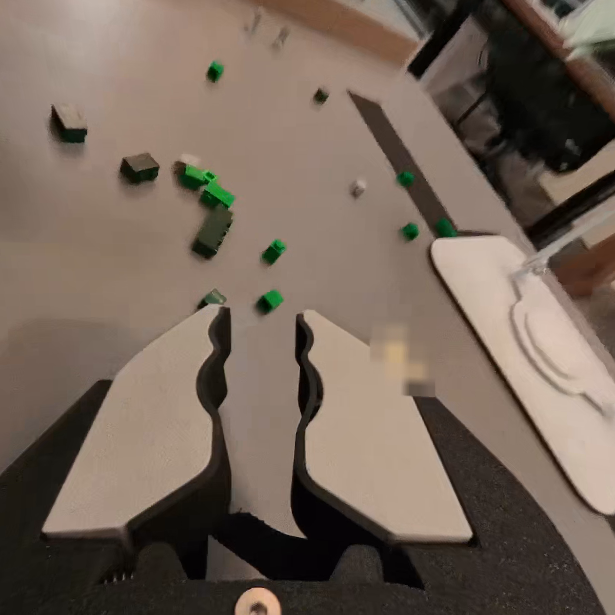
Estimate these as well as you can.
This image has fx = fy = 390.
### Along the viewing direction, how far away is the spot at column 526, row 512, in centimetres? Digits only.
6.8

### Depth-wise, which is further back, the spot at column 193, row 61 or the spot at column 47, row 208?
spot at column 193, row 61

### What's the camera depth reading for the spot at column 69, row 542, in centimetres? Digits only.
5.4

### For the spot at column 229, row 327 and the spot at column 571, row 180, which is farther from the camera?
spot at column 571, row 180

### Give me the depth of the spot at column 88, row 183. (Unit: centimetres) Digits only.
17.9

